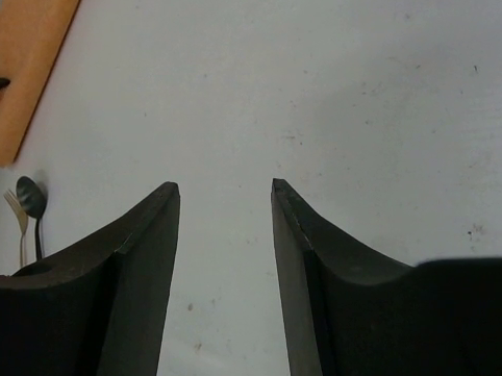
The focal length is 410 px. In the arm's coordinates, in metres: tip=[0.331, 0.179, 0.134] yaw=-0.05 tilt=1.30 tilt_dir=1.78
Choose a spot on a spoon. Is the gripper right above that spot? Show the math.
Spoon: at (32, 198)
Spot straight below the gripper: (363, 217)
Error right in the picture ≈ -0.395 m
Error up in the picture ≈ 0.057 m
Picture right, in the arm's axes = (cos(yaw), sin(yaw)) = (cos(-0.05), sin(-0.05)) = (0.999, -0.050)
Picture up, in the arm's axes = (-sin(yaw), cos(yaw)) = (0.050, 0.999)
Move = error right × picture right + error up × picture up = -0.395 × (0.999, -0.050) + 0.057 × (0.050, 0.999) = (-0.392, 0.077) m
Goal = tip + move = (0.331, 0.179) + (-0.392, 0.077) = (-0.061, 0.256) m
Length of the move = √((-0.392)² + 0.077²) = 0.399 m
Lined up (within 0.02 m)? 0.399 ≥ 0.02, so no
